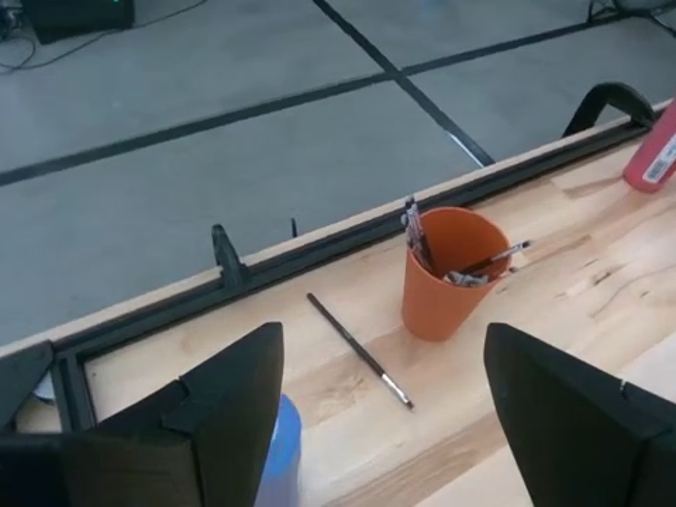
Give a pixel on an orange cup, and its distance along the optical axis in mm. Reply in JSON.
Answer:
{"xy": [452, 275], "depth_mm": 314}

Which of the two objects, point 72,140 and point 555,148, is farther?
point 72,140

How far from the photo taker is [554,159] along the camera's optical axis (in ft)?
1.893

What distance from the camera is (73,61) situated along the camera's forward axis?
2.217 meters

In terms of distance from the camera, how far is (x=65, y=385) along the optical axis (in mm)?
359

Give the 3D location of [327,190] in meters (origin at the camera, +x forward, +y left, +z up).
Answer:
(1.766, 0.040, 0.241)

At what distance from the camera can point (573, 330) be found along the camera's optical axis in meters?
0.433

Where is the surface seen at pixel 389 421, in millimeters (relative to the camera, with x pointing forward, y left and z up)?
(371, -42, -138)

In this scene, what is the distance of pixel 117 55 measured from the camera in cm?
226.5

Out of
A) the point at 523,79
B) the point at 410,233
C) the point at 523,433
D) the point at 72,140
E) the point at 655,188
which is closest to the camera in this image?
the point at 523,433

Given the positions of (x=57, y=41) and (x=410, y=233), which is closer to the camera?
(x=410, y=233)

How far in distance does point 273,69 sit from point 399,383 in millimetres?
2173

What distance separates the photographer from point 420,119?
209.3 cm

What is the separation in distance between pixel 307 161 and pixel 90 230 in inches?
32.84

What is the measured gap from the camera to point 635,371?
0.410 meters

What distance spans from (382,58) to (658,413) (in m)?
2.576

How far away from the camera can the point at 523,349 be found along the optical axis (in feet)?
0.292

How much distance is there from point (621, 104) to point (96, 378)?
72.3cm
